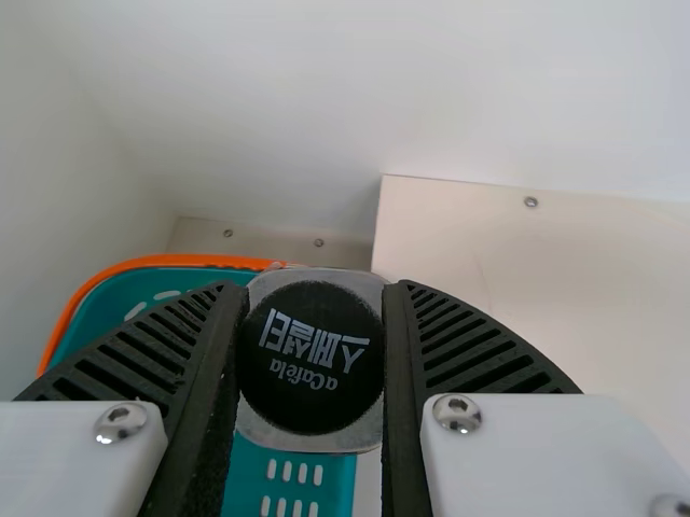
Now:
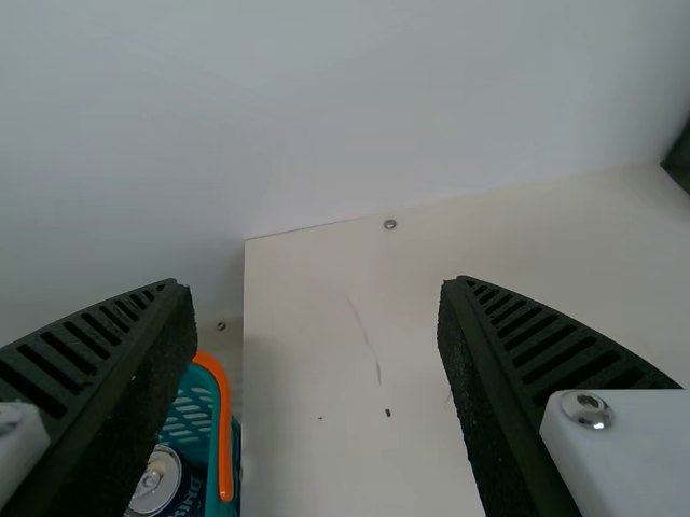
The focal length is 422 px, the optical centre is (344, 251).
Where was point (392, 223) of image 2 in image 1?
[534, 202]
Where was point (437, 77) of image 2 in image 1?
[669, 77]
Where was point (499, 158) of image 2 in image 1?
[671, 173]
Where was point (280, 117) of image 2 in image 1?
[489, 73]
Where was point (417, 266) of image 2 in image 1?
[550, 253]
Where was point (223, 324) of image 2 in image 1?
[322, 241]
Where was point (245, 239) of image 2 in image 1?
[382, 173]
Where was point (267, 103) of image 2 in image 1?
[486, 56]
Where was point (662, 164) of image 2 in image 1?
out of view
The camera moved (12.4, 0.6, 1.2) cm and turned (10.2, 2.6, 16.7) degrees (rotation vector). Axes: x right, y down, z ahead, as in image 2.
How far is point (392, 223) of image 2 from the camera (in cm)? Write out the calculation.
In image 1: (534, 202)
Lens distortion: small
Without the rotation = (534, 202) rotated by (-10.2, -2.6, -16.7) degrees = (498, 228)
Disparity in x = 498 - 392 = 106 px
Pixels from centre = 498 - 344 = 154 px
Depth = (focal length * move right - pixels from centre * move ahead) / disparity = (422 * 12.4 - 154 * 1.2) / 106 = (5232.8 - 184.8) / 106 = 5048 / 106 = 47.6 cm
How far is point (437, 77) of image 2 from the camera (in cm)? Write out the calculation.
In image 1: (669, 77)
Lens distortion: small
Without the rotation = (669, 77) rotated by (-10.2, -2.6, -16.7) degrees = (572, 89)
Disparity in x = 572 - 437 = 135 px
Pixels from centre = 572 - 344 = 228 px
Depth = (focal length * move right - pixels from centre * move ahead) / disparity = (422 * 12.4 - 228 * 1.2) / 135 = (5232.8 - 273.6) / 135 = 4959.2 / 135 = 36.7 cm
